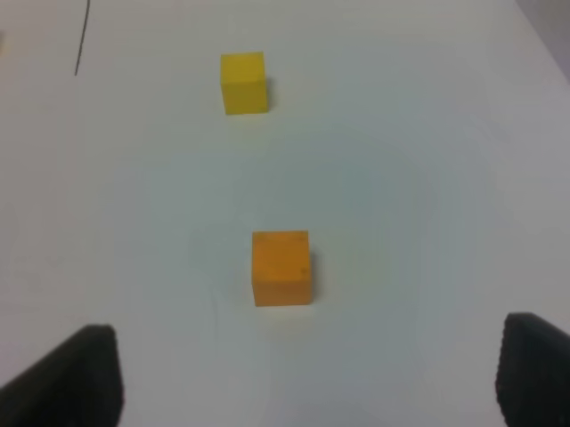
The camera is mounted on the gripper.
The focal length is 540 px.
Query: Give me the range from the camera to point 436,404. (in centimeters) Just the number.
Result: 35.3
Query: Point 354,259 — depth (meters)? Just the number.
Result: 0.420
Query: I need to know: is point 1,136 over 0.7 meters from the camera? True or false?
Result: False.
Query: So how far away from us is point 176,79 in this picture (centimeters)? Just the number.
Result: 55.0
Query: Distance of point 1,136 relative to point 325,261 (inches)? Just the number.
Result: 12.5
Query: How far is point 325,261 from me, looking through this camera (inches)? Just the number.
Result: 16.5
